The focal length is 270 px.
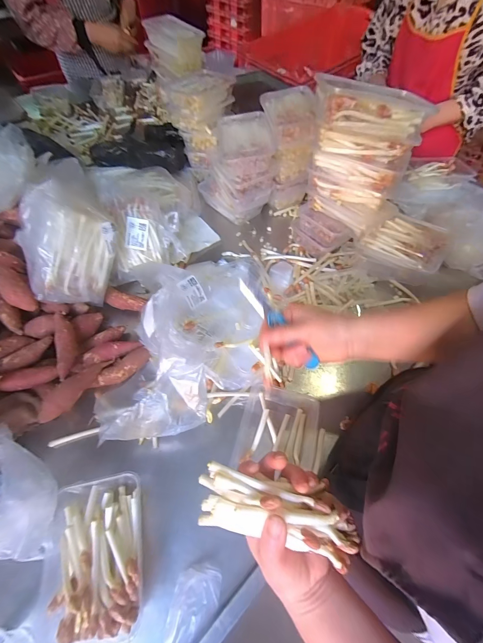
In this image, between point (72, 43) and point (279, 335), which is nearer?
point (279, 335)

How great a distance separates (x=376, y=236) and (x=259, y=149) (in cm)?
30.9

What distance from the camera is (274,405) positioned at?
460 millimetres

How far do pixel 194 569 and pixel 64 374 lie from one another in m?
0.33

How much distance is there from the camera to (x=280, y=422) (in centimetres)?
44.7

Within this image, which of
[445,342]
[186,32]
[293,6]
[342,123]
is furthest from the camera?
[293,6]

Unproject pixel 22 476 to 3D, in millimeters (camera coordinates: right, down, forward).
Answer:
(-250, 177, 310)

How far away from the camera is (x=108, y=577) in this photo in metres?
0.32

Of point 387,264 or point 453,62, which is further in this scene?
point 453,62

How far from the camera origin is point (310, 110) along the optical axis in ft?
1.83

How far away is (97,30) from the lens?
104.6 cm

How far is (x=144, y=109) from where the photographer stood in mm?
1031

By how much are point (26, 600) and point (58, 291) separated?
0.42 metres

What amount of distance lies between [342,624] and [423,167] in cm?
99.9

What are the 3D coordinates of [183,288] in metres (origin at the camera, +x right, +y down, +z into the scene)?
(-0.108, -0.063, 0.511)

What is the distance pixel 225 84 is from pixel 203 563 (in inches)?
38.03

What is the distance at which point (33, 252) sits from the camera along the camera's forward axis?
1.446 ft

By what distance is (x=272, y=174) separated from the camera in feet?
2.00

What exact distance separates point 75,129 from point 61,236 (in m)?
0.77

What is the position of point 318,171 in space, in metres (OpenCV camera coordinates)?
(0.144, -0.282, 0.513)

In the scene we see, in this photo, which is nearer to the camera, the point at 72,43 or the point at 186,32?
the point at 186,32

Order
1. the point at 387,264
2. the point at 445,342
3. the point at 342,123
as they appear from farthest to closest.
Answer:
the point at 387,264, the point at 342,123, the point at 445,342

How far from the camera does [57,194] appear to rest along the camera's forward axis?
1.428 ft
